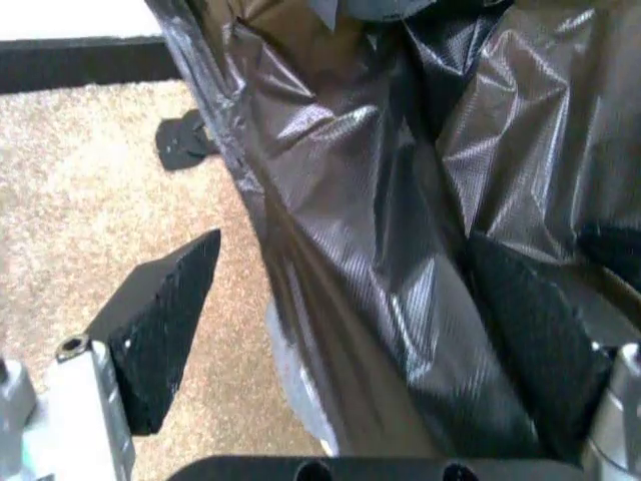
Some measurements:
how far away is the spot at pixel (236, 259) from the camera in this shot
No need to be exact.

36 centimeters

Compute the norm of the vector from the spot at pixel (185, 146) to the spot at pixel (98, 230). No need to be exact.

12 centimeters

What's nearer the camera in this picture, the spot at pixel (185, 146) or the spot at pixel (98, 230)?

the spot at pixel (98, 230)

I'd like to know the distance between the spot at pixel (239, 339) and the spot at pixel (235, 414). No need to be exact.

6 centimeters

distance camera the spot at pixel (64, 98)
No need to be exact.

38 centimeters

